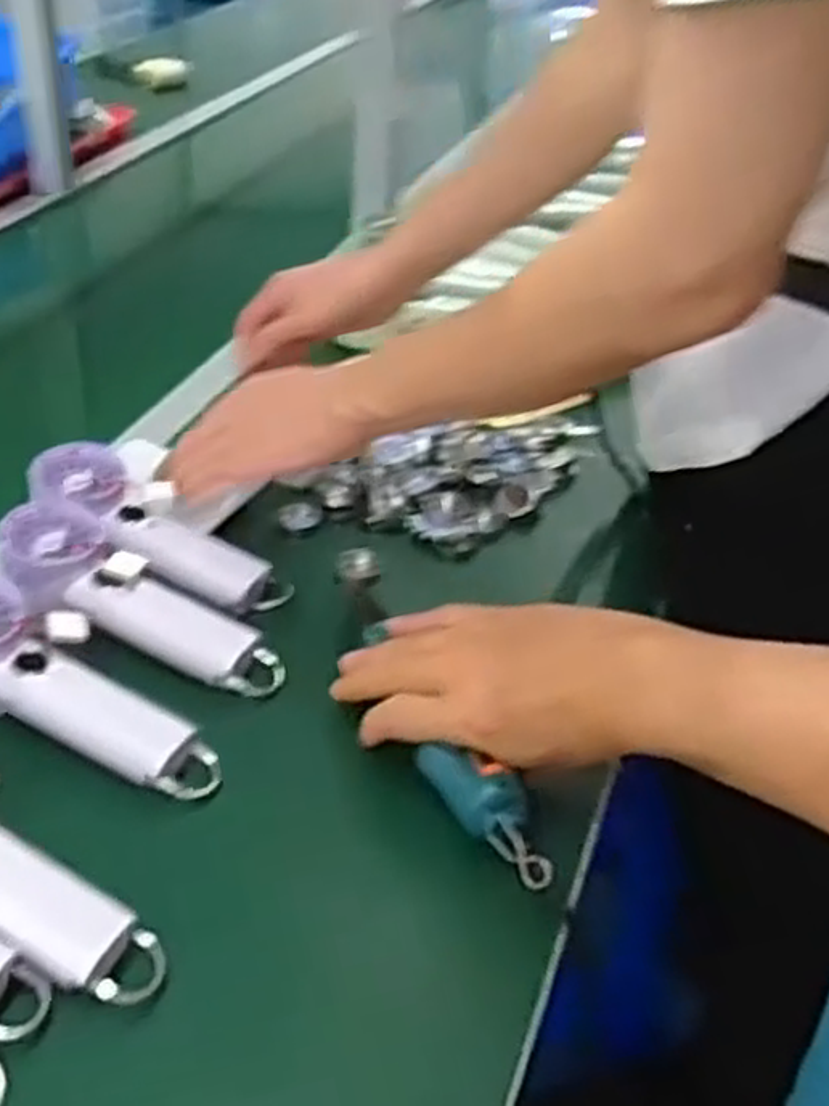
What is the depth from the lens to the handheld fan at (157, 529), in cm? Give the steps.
Edge pixels: (46, 451), (290, 598)
Real size across the line of sight ~ 18.9 cm
Size in pixels = sqrt((290 - 46)**2 + (598 - 451)**2) = 285 px
Focal length ~ 1150 px
Depth = focal length * real size / size in pixels = 1150 * 18.9 / 285 = 76.3 cm
